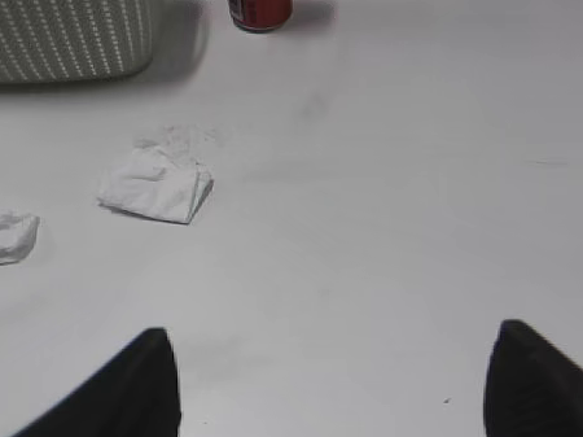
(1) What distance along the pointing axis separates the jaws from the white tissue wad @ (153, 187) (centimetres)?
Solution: about 30 cm
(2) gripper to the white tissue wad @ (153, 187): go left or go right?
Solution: left
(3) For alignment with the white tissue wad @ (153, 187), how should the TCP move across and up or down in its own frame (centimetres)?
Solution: left by 12 cm, then down by 7 cm
